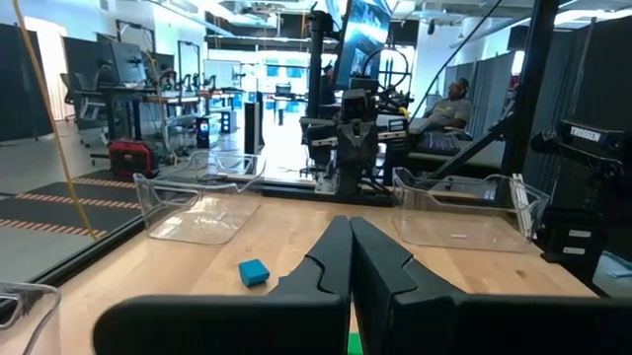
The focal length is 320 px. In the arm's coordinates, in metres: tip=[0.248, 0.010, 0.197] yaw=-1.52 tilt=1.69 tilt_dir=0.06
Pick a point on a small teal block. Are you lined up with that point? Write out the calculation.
Small teal block: pixel (253, 271)
Going straight down, the gripper lands: below the picture
Offset right in the picture: about -0.091 m
Offset up in the picture: about 0.283 m
Picture right, in the arm's axes = (cos(yaw), sin(yaw)) = (cos(-1.52), sin(-1.52)) = (0.051, -0.999)
Picture up, in the arm's axes = (-sin(yaw), cos(yaw)) = (0.999, 0.051)
Move = offset right * picture right + offset up * picture up = -0.091 * (0.051, -0.999) + 0.283 * (0.999, 0.051) = (0.278, 0.105) m
Goal = tip + move = (0.248, 0.010) + (0.278, 0.105) = (0.526, 0.115) m
Distance to move = sqrt(0.278^2 + 0.105^2) = 0.297 m
Lined up (within 0.02 m)? 0.297 >= 0.02, so no
